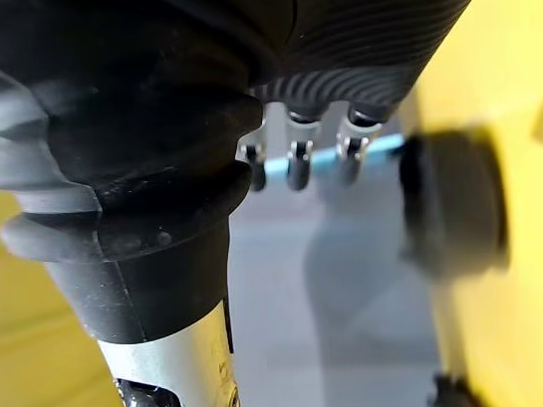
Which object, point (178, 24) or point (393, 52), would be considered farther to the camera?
point (393, 52)

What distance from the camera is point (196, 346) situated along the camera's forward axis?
0.287 ft

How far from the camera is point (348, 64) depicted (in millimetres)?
89

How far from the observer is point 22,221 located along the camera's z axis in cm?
5.8

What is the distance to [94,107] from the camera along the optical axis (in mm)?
48

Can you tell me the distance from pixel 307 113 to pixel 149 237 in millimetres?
106

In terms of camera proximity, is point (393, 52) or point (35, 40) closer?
point (35, 40)

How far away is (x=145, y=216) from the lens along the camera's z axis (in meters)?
0.06

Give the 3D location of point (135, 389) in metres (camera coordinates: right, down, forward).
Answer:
(-0.041, 0.056, 0.087)

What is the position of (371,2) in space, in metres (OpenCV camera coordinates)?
(0.022, -0.044, 0.069)

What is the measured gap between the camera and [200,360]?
0.294ft

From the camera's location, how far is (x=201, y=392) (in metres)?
0.09

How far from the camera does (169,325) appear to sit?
0.08 m

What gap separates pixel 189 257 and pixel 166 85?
0.04 meters

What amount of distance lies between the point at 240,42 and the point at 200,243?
4.4 cm

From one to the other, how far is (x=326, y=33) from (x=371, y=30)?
0.01 metres

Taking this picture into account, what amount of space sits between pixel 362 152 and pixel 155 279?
0.14m

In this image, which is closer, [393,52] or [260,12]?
[260,12]

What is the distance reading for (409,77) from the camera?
97mm

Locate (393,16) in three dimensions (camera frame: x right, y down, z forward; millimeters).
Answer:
(29, -44, 75)
